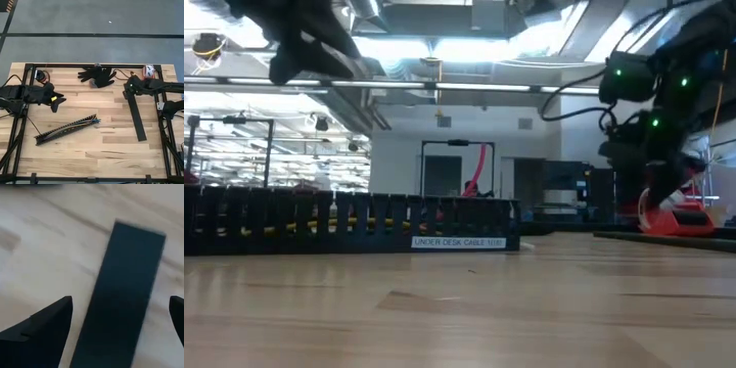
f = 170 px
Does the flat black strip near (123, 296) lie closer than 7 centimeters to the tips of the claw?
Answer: yep
